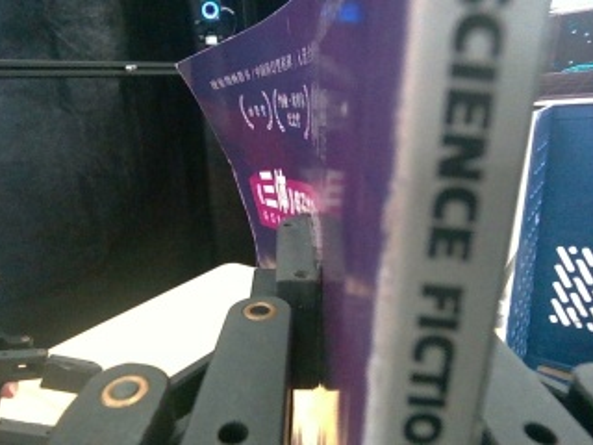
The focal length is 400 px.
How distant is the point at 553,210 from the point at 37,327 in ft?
4.499

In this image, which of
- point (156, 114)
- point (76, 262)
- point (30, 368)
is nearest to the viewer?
point (30, 368)

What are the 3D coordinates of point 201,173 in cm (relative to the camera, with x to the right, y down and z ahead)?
(-38.2, -19.6, 160.6)

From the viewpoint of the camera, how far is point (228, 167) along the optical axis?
167.9 centimetres

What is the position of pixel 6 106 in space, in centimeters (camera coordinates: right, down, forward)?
(-79.1, -31.6, 108.1)

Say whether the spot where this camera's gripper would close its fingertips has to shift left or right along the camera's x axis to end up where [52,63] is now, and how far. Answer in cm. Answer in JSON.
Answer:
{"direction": "left", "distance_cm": 69.1}

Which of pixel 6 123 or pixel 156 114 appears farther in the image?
pixel 156 114

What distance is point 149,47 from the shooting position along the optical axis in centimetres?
135.2

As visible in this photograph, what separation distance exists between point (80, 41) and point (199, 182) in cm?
61.7

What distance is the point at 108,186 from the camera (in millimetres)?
1313

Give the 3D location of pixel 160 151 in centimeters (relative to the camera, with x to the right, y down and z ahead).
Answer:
(-49.3, -25.8, 144.9)

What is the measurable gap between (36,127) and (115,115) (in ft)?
0.781

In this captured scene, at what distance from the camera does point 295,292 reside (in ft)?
0.276

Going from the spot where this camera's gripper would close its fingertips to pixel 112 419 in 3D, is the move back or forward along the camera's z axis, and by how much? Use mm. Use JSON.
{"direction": "back", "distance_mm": 61}

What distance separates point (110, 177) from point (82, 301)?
0.416m

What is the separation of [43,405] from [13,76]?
0.984 m

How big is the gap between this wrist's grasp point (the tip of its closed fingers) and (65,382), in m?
0.286

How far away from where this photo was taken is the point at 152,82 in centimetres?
138.6

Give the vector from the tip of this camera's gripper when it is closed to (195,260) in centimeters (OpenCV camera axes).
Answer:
(-42.2, 14.7, 153.1)

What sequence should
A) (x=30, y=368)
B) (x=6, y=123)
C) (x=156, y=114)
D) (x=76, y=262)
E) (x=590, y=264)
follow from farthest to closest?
(x=156, y=114) > (x=76, y=262) > (x=6, y=123) > (x=590, y=264) > (x=30, y=368)

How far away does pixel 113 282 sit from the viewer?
1.375 m

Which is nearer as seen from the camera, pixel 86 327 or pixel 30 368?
pixel 30 368

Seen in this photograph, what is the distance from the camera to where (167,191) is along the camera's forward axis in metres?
1.494

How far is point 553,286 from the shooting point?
401 mm

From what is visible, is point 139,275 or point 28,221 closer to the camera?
point 28,221

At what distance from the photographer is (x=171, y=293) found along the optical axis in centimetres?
68.9

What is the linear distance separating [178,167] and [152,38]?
0.453 meters
